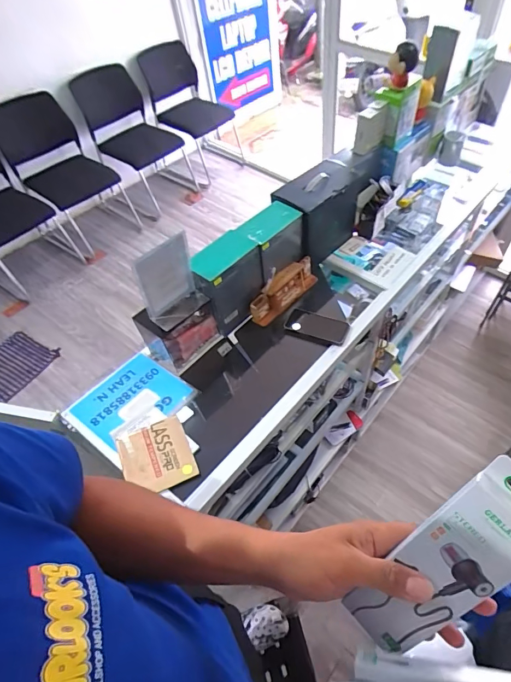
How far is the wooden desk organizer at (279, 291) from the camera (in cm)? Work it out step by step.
Opposite edges: (251, 319), (311, 265)
Real size ≈ 21.3 cm
Size in pixels = sqrt((311 - 251)^2 + (319 - 265)^2) = 81 px
Focal length ≈ 390 px
Distance = focal length * real size / size in pixels = 390 * 21.3 / 81 = 102.6 cm
